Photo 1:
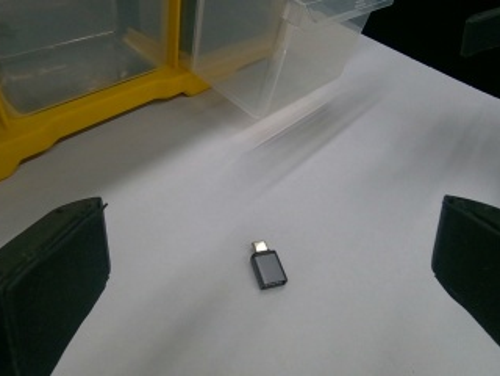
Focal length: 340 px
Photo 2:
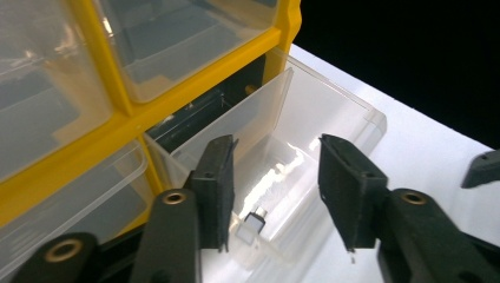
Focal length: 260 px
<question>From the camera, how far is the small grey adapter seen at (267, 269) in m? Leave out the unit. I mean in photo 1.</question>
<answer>0.178</answer>
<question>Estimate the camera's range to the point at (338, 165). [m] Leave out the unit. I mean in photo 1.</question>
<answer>0.254</answer>
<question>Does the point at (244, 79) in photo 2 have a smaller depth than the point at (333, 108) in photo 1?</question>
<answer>Yes</answer>
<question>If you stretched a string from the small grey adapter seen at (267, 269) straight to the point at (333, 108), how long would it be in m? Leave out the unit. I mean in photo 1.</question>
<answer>0.181</answer>
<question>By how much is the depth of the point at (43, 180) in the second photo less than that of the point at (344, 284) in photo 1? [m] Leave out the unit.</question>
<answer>0.088</answer>
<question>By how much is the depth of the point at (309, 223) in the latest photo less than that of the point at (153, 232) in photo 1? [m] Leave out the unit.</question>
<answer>0.065</answer>
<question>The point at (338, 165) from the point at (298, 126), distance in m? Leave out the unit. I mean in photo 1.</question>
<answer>0.048</answer>
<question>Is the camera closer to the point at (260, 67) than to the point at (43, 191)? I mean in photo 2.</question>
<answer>No</answer>
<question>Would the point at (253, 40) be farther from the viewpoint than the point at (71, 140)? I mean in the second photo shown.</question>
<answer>Yes</answer>
